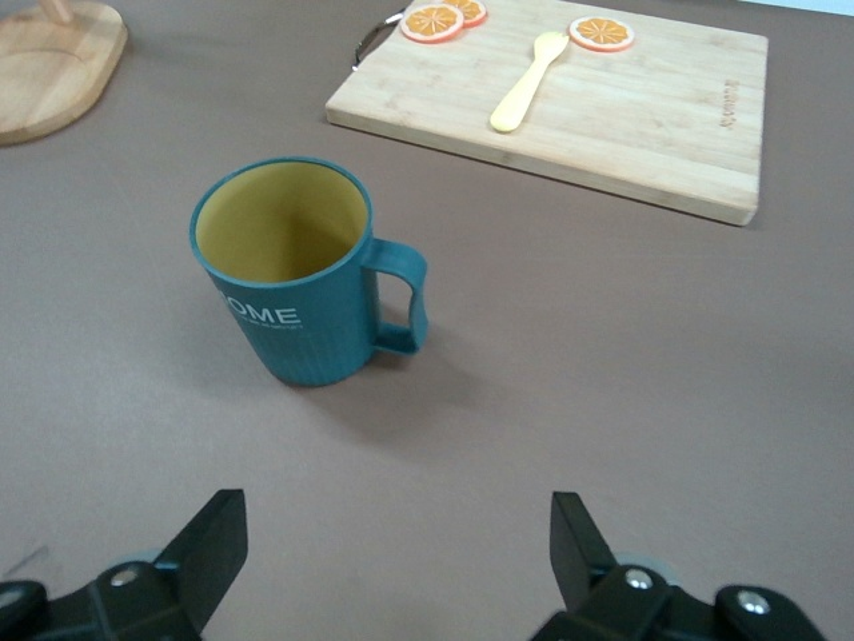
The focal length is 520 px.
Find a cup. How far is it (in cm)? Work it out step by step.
Position in the image: (288, 250)
Edges: (251, 164), (371, 356)
Apparent size = sqrt((371 - 251)^2 + (356 - 164)^2) = 226 px
True size ≈ 11.8 cm
Distance from the camera = focal length * true size / apparent size = 520 * 11.8 / 226 = 27.2 cm
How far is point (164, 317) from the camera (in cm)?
32.1
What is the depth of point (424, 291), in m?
0.332
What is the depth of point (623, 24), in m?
0.472
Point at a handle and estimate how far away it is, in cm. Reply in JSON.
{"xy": [395, 259], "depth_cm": 23.7}
